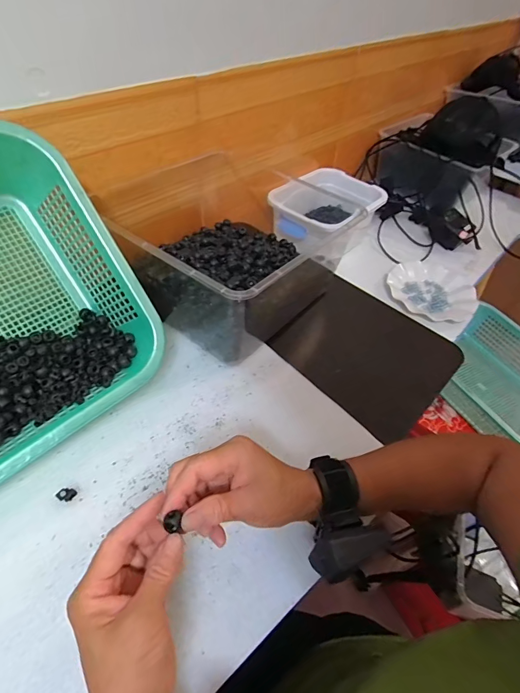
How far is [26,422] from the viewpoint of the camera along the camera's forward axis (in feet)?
1.332

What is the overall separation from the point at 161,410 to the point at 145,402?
24 millimetres

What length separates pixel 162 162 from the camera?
23.87 inches

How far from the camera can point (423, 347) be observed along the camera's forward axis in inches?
21.60

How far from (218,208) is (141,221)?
0.194m

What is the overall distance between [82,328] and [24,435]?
15.1 cm

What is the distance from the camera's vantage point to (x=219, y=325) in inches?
18.15

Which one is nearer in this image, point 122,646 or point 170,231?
point 122,646

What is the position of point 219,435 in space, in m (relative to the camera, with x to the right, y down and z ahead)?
(-0.048, 0.105, 0.446)

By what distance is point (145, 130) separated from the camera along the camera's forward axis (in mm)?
559

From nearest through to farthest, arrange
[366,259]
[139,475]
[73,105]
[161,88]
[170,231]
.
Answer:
1. [139,475]
2. [73,105]
3. [161,88]
4. [170,231]
5. [366,259]

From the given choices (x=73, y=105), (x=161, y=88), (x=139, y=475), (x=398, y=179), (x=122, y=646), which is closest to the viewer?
(x=122, y=646)

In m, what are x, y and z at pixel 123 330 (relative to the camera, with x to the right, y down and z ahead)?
(-0.175, -0.021, 0.485)

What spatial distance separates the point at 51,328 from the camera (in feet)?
1.561

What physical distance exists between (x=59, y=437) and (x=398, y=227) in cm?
96.0

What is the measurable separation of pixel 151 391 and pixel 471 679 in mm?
395

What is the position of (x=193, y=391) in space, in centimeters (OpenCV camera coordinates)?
(-8.5, 5.8, 48.4)

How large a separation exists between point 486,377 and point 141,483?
977 millimetres

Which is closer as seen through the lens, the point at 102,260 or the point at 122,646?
the point at 122,646

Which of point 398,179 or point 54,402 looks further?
point 398,179

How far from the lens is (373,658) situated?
37.0 centimetres

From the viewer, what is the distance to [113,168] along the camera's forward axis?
1.766ft

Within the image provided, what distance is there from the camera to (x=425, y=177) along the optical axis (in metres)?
1.019
